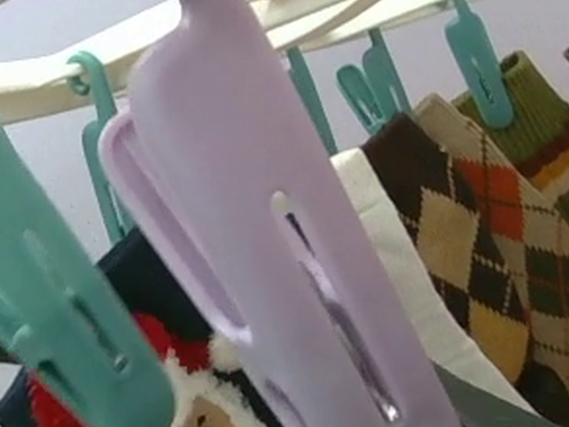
> distance from point <250, 281> to the teal peg near <22, 268>?
a) 8 cm b) 4 cm
b)
> Depth to the long purple plastic peg near <285, 289>, please.
a) 9 cm b) 4 cm c) 3 cm d) 6 cm
a)
> What depth does the camera see the teal peg near <22, 268> at?
a) 6 cm b) 11 cm c) 3 cm d) 2 cm
b)
> What is the distance between the camera and point <250, 281>?
a) 4 cm b) 31 cm c) 9 cm d) 16 cm
c)
> From this vantage point, how far off is point <556, 67>?
a) 79 cm b) 40 cm
a)
> Which is nearer to the camera, would you say: point <47, 260> or point <240, 238>?
a) point <47, 260> b) point <240, 238>
b)
> What's the camera depth reading for point <254, 129>?
a) 2 cm b) 9 cm c) 5 cm d) 3 cm
b)
> Let me know the depth of point <215, 141>.
a) 2 cm b) 8 cm c) 4 cm
b)
